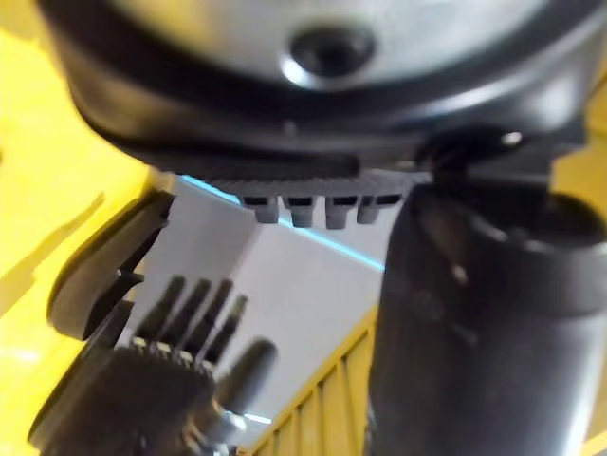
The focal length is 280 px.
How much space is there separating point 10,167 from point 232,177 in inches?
8.59

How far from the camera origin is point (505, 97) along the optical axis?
41 mm

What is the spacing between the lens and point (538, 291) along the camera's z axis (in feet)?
0.127

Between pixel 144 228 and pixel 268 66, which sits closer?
pixel 268 66

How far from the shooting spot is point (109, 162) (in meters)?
0.321

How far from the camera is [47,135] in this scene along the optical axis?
8.22 inches

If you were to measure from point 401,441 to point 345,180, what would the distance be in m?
0.060

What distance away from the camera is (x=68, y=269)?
321 millimetres

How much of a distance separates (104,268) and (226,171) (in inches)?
13.81

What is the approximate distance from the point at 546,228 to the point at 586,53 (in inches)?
0.88

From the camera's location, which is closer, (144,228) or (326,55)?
(326,55)

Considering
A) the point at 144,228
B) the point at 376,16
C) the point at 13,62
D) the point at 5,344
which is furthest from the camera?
the point at 144,228

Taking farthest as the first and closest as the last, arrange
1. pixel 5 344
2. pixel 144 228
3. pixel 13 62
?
pixel 144 228
pixel 5 344
pixel 13 62

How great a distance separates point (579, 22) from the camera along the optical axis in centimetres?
3.4

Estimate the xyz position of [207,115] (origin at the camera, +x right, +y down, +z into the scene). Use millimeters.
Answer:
(-17, -21, 44)

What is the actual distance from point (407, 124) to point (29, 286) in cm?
36.9

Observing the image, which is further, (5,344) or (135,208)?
(135,208)

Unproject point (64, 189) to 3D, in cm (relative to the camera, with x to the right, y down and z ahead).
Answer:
(-23.4, -5.3, 26.1)

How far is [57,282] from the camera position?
1.048ft

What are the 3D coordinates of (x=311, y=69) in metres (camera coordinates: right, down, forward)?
(-0.001, -0.026, 0.042)

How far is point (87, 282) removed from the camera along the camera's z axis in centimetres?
31.5

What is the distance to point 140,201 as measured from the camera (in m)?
0.444

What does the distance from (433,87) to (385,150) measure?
13mm
